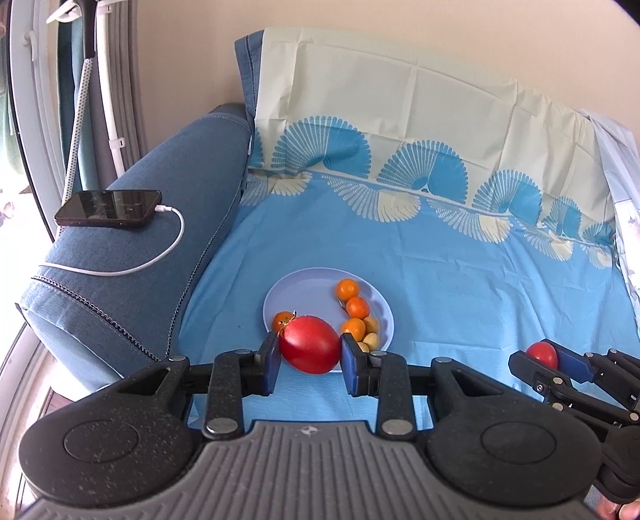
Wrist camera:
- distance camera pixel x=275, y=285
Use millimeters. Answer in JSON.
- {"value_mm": 454}
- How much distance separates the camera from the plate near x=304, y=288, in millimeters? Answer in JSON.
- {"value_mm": 480}
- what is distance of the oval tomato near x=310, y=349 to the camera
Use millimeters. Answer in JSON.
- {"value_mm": 134}
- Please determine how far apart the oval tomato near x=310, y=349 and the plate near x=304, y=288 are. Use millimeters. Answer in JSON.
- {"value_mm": 347}
